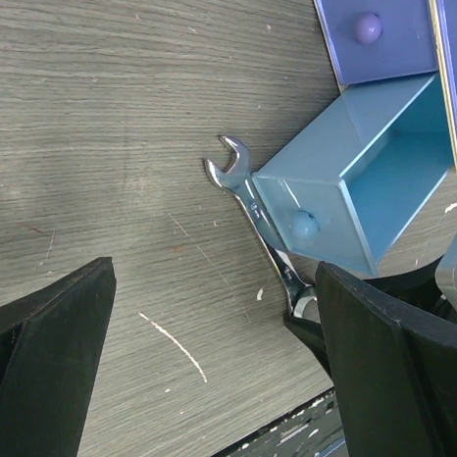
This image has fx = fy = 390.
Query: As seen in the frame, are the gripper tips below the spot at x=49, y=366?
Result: No
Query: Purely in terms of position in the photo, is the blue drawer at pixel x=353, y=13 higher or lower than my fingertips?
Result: Higher
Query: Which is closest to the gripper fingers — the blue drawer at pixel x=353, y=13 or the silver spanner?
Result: The silver spanner
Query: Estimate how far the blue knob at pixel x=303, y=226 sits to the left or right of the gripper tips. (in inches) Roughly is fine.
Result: Right 2 inches
